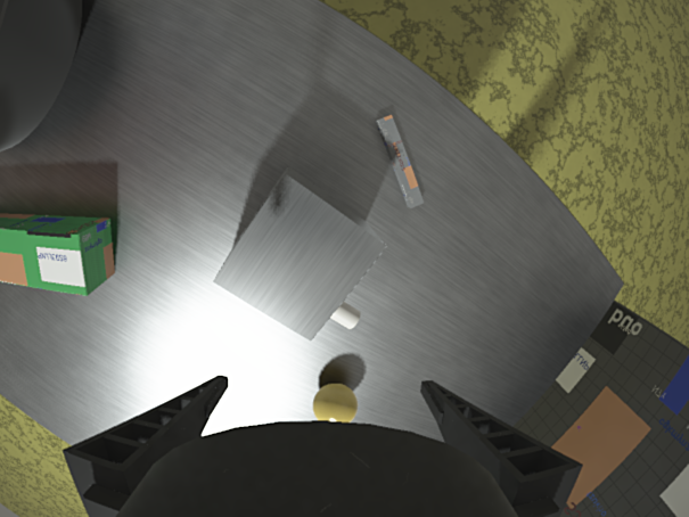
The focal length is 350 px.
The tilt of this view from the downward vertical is 20°.
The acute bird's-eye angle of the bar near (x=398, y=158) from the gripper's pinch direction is 66°.
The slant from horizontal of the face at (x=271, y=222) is 0°.
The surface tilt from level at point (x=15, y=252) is 0°.
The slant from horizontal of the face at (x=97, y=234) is 90°.
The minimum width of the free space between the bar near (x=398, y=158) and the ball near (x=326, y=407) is 0.16 m.
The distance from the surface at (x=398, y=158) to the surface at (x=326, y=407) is 0.20 m.
